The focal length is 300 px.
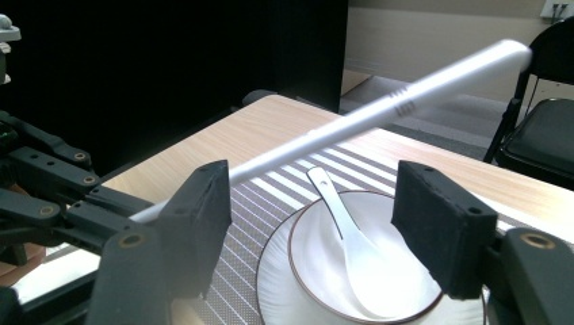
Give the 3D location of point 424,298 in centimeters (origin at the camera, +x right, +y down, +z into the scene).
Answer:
(9.4, 9.3, 19.8)

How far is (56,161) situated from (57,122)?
118.9cm

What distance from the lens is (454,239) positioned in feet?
0.23

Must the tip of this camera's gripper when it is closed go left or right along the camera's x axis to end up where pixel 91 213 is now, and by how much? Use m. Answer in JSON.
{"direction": "left", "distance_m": 0.098}

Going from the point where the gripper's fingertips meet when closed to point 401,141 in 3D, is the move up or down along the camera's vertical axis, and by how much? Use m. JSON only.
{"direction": "up", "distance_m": 0.037}

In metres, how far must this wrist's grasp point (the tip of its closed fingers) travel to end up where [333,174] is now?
0.29

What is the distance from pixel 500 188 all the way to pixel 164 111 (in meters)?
1.37

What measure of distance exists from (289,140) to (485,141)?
1.41m

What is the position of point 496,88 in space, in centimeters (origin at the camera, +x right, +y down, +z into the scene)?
(92.1, -32.0, 128.0)

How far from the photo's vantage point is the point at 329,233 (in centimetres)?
26.4

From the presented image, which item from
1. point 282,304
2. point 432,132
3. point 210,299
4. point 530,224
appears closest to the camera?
point 282,304

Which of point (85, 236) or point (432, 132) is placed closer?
point (85, 236)

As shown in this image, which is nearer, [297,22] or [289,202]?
[289,202]

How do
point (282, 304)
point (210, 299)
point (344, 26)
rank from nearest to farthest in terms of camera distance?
point (282, 304), point (210, 299), point (344, 26)

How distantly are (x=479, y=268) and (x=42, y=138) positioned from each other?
0.683 ft

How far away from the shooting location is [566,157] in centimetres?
69.3

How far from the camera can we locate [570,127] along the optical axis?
30.62 inches

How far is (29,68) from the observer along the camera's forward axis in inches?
37.80

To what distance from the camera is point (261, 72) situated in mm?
1757

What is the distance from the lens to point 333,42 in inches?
50.90

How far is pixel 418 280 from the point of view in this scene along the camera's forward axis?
22.4cm

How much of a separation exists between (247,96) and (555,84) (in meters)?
1.43

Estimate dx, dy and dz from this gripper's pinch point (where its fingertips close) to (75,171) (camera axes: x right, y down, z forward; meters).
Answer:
(-0.121, -0.001, 0.042)

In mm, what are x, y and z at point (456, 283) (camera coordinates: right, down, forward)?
(41, 29, 70)

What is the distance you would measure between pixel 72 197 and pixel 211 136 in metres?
0.36

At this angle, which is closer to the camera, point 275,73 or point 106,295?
point 106,295

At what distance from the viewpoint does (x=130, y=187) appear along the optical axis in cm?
42.3
